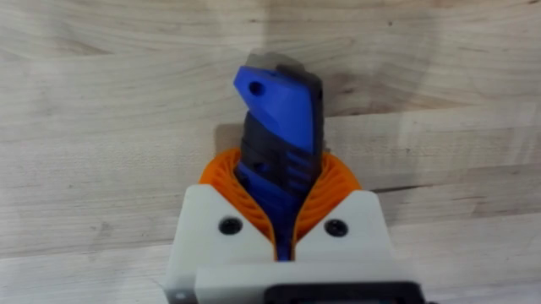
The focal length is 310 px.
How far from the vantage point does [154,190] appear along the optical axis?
0.669ft

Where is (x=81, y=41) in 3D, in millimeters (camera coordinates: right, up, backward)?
(-99, 55, -159)

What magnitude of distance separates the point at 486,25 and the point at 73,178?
0.853 ft

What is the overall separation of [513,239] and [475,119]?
0.124m

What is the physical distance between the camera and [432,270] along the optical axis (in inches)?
10.19

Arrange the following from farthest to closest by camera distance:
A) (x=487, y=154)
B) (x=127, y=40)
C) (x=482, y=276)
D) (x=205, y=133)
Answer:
(x=482, y=276), (x=487, y=154), (x=205, y=133), (x=127, y=40)

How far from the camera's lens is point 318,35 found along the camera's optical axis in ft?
0.543

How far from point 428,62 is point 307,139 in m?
0.085

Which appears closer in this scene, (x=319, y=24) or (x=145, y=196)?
(x=319, y=24)

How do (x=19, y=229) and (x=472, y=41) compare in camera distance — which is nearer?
(x=472, y=41)

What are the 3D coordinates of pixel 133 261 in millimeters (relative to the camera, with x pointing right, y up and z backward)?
(-106, -85, -232)

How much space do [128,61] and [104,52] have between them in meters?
0.013

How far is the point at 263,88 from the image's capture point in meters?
0.160

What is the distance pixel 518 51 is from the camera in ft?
0.580

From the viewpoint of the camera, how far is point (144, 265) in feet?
0.768

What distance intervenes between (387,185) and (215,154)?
0.392ft

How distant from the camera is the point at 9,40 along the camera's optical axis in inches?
6.17

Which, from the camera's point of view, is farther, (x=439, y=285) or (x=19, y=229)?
(x=439, y=285)

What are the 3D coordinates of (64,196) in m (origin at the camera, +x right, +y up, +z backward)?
(-0.137, -0.032, -0.201)

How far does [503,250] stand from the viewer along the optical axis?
0.253 m

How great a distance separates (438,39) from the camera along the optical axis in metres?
0.171

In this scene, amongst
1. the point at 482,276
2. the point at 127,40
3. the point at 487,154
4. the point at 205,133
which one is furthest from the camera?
the point at 482,276
